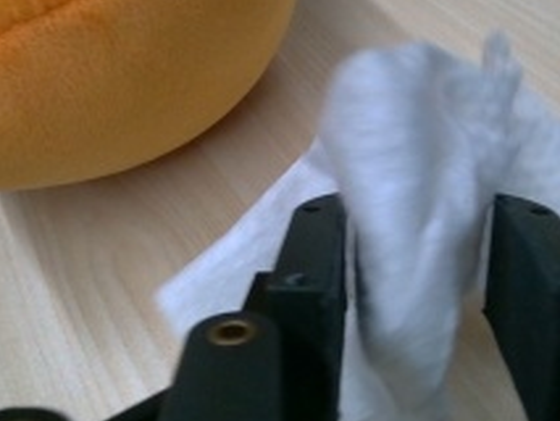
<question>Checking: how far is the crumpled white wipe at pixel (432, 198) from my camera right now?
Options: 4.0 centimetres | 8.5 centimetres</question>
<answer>8.5 centimetres</answer>
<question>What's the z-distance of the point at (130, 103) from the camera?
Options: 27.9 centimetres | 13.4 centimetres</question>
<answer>13.4 centimetres</answer>
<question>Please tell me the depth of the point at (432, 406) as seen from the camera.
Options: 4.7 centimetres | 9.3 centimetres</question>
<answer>9.3 centimetres</answer>
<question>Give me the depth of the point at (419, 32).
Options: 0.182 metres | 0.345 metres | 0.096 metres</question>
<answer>0.182 metres</answer>
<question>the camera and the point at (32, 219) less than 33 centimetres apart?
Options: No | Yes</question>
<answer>Yes</answer>
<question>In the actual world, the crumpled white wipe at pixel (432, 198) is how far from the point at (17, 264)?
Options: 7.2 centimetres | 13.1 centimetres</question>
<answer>13.1 centimetres</answer>
